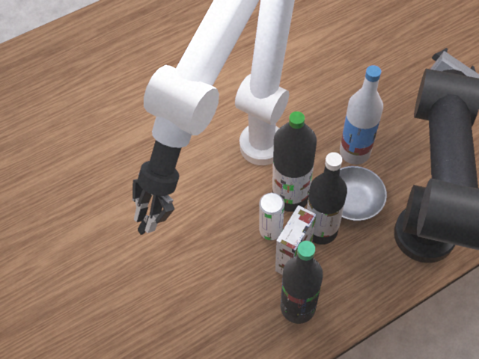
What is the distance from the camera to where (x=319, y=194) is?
127.0cm

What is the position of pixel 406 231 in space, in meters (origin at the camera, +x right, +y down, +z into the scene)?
(0.350, 0.109, 1.345)

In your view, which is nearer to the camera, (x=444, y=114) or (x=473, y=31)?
(x=444, y=114)

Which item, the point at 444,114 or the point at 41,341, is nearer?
the point at 444,114

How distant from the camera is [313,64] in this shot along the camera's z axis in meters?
1.70

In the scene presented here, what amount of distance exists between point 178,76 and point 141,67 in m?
0.74

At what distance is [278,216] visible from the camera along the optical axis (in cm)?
134.8

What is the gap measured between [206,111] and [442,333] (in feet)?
4.70

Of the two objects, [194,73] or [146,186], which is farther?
[146,186]

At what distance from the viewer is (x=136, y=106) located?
5.415 ft

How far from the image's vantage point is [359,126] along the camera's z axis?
1409mm

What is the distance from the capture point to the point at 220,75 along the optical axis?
66.66 inches

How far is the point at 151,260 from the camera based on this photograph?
1431 millimetres

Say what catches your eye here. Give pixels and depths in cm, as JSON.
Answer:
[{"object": "bottle", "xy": [362, 120], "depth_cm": 138.6}]

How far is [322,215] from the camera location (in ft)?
4.33

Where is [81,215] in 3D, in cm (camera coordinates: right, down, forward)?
(-36.8, 8.5, 149.4)

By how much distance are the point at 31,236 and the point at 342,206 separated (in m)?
0.71

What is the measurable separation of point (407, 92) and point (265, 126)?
1.440 feet
